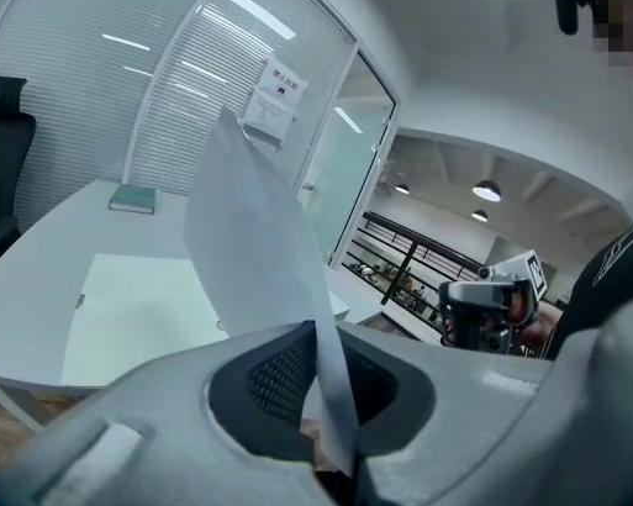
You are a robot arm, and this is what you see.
Q: i need the depth for the surface at 332,225
(in metres) Leave out the unit.
A: 2.24
Q: the depth at the surface at 473,226, in metres? Leave out the unit.
A: 4.66
Q: does the camera sit more than 0.9 m from the surface at 173,242
A: no
Q: Please identify which of the surface at 170,240 and the surface at 352,149 is nearest the camera.
A: surface at 170,240
Q: Where along the depth axis is the surface at 355,380, counting from the camera, in metres? Leave out the unit.
A: 0.08
Q: If I'm looking through this camera, how far away is the surface at 343,191, in metres? Leave out the unit.
A: 2.08
